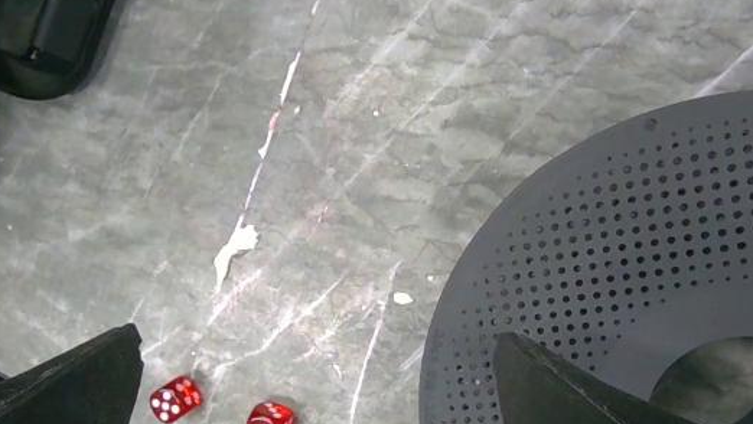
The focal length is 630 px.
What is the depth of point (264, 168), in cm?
29.0
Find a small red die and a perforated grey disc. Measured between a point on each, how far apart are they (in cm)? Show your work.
Small red die: at (176, 397), depth ~ 30.1 cm
Perforated grey disc: at (733, 219), depth ~ 18.1 cm
Difference across the image ~ 20.8 cm
Depth difference = 30.1 - 18.1 = 12.0 cm
Distance = sqrt(difference across the image**2 + depth difference**2) = sqrt(20.8**2 + 12.0**2) = 24.0 cm
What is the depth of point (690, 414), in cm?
24.9
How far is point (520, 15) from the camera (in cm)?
25.2
